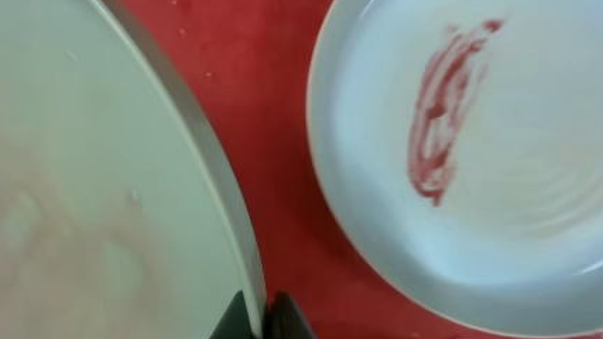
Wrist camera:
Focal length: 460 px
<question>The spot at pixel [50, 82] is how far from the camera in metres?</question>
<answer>0.11m</answer>
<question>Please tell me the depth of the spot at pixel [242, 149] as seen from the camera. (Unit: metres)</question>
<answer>0.21m</answer>
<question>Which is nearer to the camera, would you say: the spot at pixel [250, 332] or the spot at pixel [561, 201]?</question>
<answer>The spot at pixel [250, 332]</answer>
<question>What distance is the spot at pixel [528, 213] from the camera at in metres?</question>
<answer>0.20m</answer>
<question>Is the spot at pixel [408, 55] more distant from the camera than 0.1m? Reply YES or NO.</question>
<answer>YES</answer>
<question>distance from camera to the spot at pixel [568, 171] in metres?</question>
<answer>0.20m</answer>
